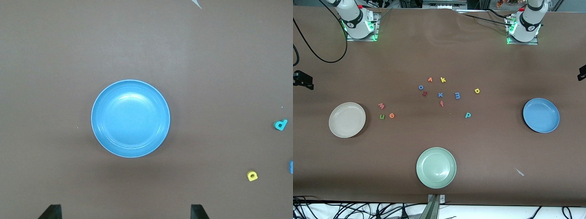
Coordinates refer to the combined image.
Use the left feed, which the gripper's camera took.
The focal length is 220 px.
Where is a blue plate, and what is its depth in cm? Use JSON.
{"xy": [130, 126], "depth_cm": 56.5}
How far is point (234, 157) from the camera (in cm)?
58.8
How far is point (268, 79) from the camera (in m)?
0.55
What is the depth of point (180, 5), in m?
0.52
